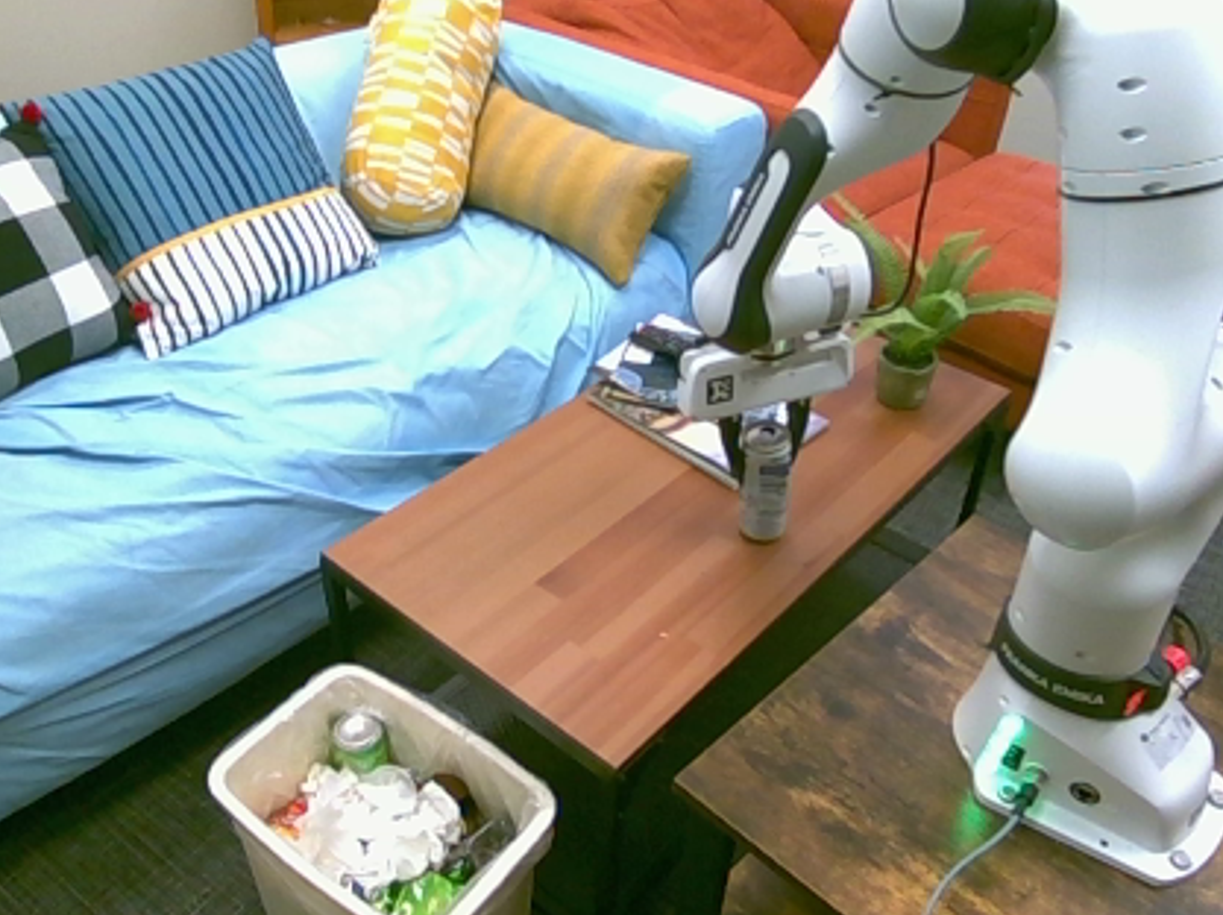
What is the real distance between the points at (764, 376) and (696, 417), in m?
0.085
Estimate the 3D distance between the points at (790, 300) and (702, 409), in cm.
21.0
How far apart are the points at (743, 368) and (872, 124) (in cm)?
36.8
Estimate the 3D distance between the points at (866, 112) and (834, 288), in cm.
20.6
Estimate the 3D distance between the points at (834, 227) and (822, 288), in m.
0.075
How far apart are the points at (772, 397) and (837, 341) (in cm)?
9.0
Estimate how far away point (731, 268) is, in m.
1.047
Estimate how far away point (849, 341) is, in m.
1.253
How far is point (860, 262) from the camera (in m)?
1.090
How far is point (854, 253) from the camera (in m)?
1.091
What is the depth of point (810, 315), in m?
1.080
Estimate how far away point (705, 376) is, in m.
1.224
